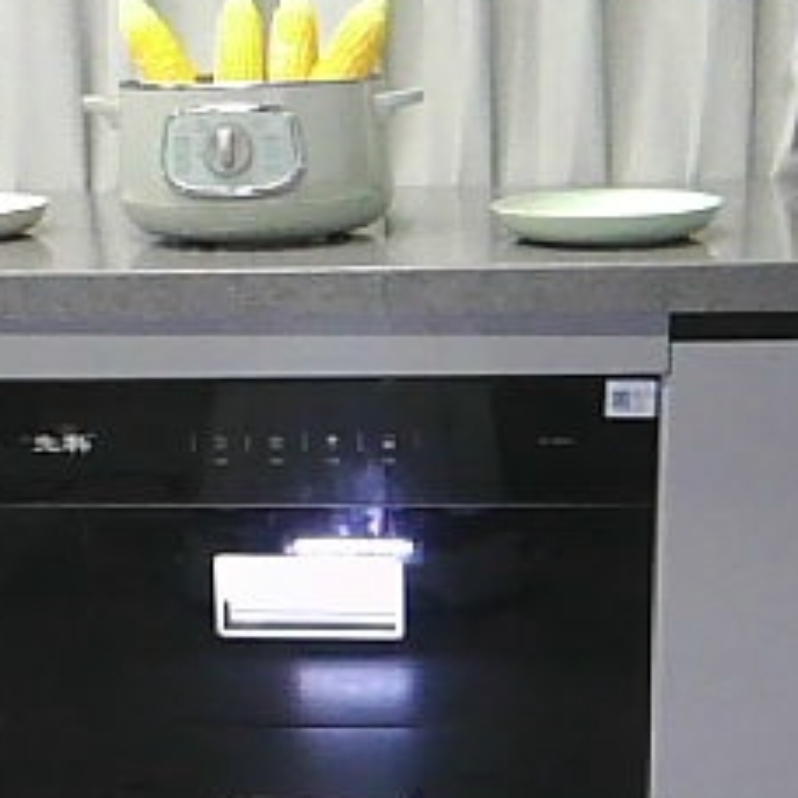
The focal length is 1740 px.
Which way, left or right, should the corn be dragged across the image to reach the white plate located at (603,211)? Return JSON.
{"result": "right"}

So in this shot, is the white plate located at (603,211) right or left of the pot located at (271,159)? Return JSON.
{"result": "right"}

To reach the white plate located at (603,211) in this image, which way should the corn go vertically? Return JSON.
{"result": "down"}

Compared with 5cm, is the pot located at (271,159) narrower? Return JSON.
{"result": false}

